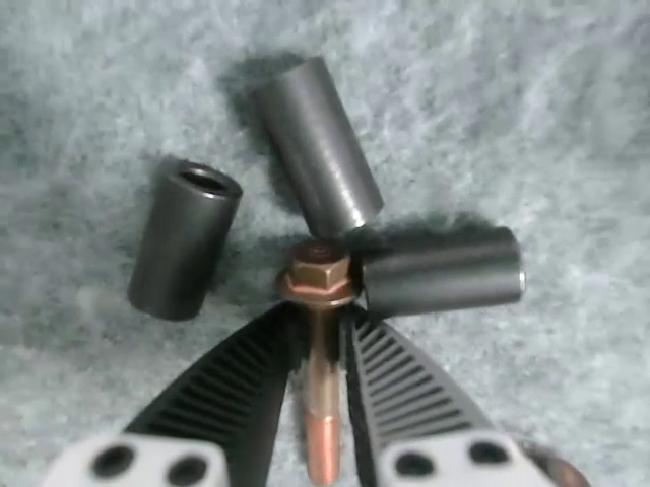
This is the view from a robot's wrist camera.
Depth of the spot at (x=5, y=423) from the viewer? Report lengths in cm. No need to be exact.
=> 14 centimetres.
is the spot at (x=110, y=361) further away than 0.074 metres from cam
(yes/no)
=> Yes.
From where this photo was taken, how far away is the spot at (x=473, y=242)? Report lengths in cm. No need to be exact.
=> 11 centimetres.
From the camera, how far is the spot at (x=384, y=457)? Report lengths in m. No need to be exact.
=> 0.07 metres.
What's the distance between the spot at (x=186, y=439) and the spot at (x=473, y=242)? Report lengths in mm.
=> 74 millimetres.
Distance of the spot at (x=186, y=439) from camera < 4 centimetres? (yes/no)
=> No.
